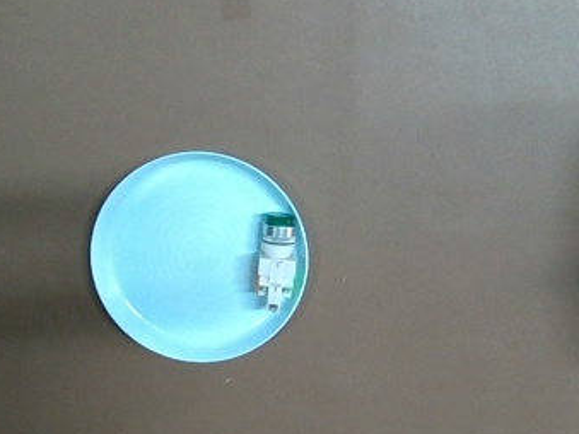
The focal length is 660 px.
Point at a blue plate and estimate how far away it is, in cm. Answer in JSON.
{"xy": [175, 240], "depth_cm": 57.4}
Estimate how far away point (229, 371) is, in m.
0.60
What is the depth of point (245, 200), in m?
0.57
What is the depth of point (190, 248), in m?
0.57
